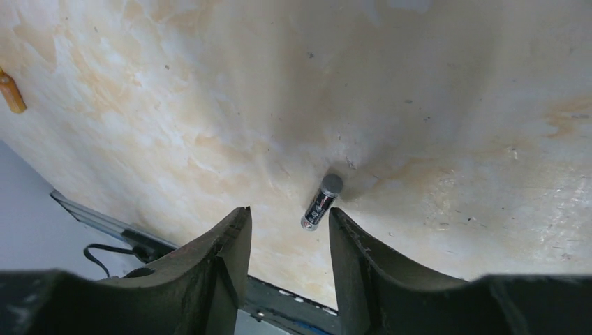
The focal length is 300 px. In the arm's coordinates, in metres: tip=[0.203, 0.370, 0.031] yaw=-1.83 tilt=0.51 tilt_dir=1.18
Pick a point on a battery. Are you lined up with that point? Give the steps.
Battery: pixel (331, 184)
Going straight down, the gripper lands at: (303, 189)
Offset right in the picture ≈ 0.016 m
Offset up in the picture ≈ 0.016 m
Picture right, in the arm's axes = (cos(yaw), sin(yaw)) = (cos(-1.83), sin(-1.83)) = (-0.256, -0.967)
Picture up, in the arm's axes = (-sin(yaw), cos(yaw)) = (0.967, -0.256)
Move = offset right × picture right + offset up × picture up = 0.016 × (-0.256, -0.967) + 0.016 × (0.967, -0.256) = (0.011, -0.020) m
Goal = tip + move = (0.203, 0.370) + (0.011, -0.020) = (0.214, 0.350) m
Distance to move = √(0.011² + (-0.020)²) = 0.023 m
Lined up (within 0.02 m)? 0.023 ≥ 0.02, so no
